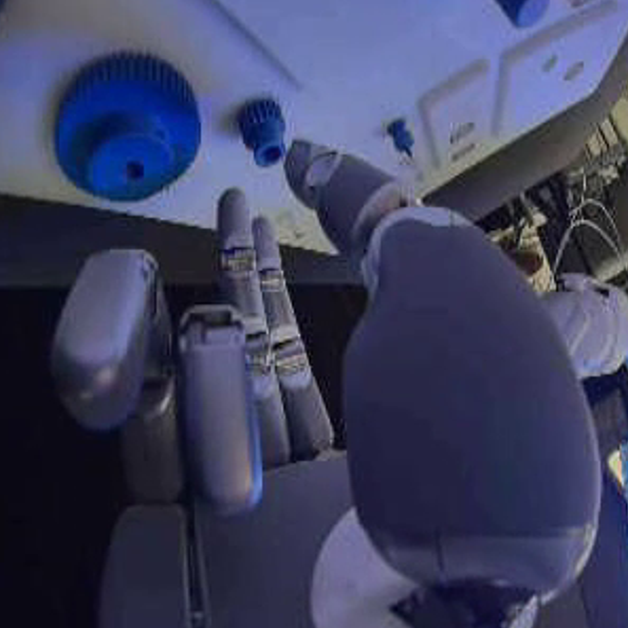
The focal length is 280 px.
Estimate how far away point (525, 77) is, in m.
0.163
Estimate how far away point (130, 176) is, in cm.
9.0
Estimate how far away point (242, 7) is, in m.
0.077
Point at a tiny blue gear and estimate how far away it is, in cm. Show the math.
Pixel: (263, 123)
Edge pixels: (243, 139), (284, 125)
Span in the image = √((284 - 243)² + (139 - 125)²) = 43 px
Actual span ≈ 1.9 cm
Depth = focal length · actual span / span in the image = 280 · 1.9 / 43 = 12.4 cm
